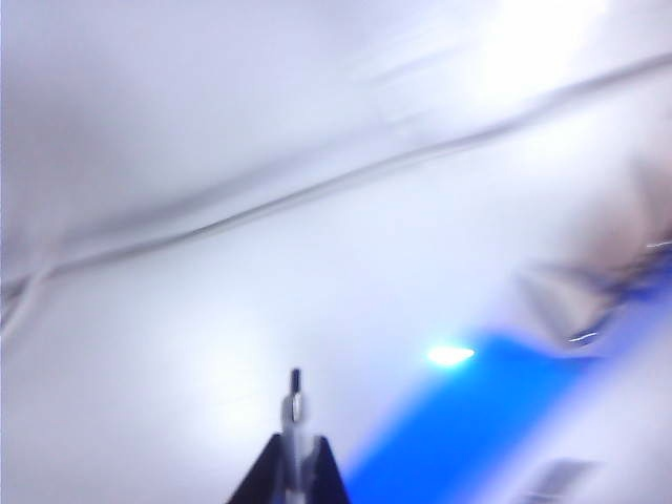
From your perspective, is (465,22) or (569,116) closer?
(465,22)

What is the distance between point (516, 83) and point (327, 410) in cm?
16.5

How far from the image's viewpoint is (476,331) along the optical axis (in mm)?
252

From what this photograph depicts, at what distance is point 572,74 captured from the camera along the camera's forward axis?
0.21 m

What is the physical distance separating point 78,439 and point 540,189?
0.22m

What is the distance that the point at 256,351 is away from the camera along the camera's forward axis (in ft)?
0.63

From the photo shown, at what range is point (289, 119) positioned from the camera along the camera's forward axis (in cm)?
16.3

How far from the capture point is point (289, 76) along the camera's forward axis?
157mm

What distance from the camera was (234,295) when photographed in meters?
0.18

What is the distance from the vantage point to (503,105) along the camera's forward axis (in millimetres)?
200

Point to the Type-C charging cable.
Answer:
[295,403]

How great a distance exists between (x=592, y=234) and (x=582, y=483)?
0.646 feet

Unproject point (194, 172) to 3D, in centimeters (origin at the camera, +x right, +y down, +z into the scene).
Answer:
(-4.9, -2.6, 15.6)

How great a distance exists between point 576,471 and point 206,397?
28.4 centimetres

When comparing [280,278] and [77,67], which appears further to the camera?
[280,278]

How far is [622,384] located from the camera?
0.33 meters

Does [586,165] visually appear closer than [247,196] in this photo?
No

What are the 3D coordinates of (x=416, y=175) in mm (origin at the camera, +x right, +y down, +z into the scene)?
(30, -32, 198)
